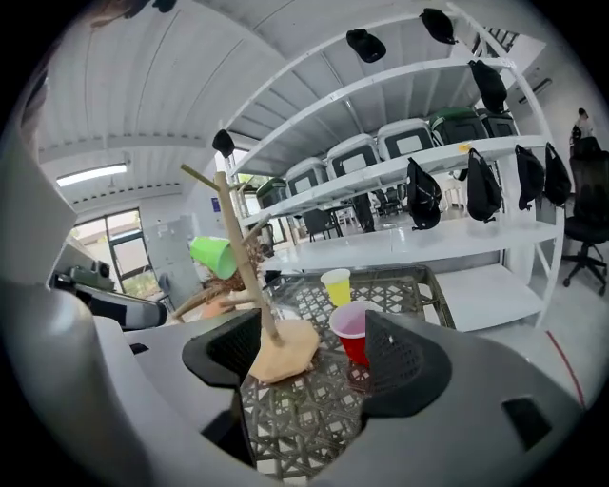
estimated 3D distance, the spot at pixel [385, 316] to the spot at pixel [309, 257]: 87 centimeters
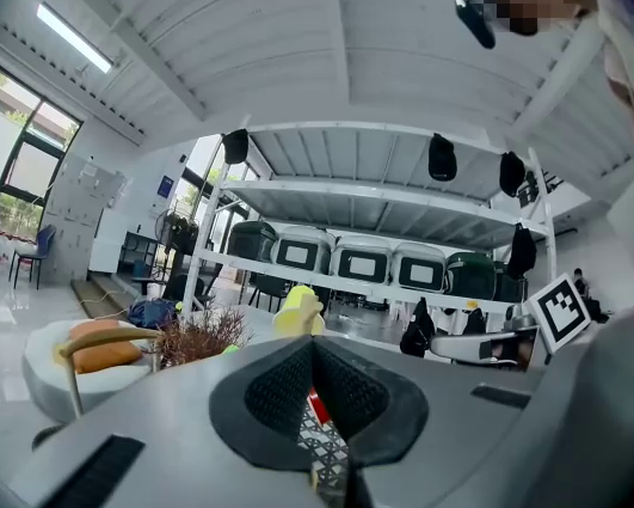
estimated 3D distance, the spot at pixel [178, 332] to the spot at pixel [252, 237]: 80 centimeters
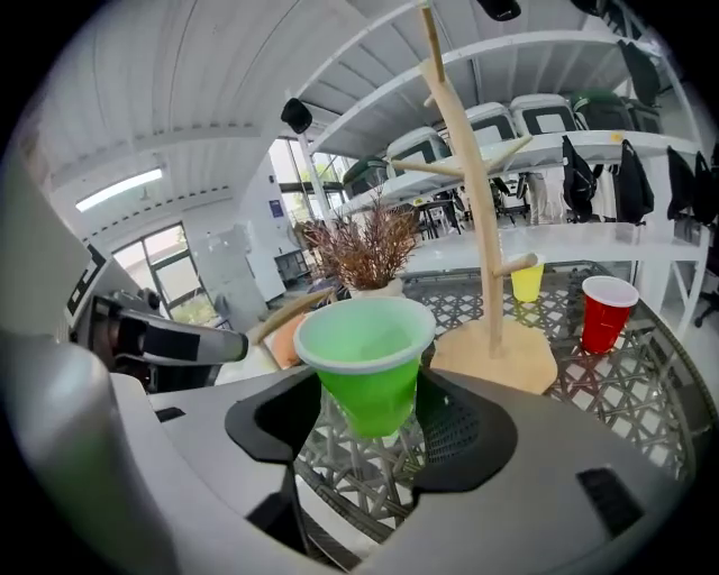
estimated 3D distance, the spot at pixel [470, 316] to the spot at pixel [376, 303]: 28 centimeters
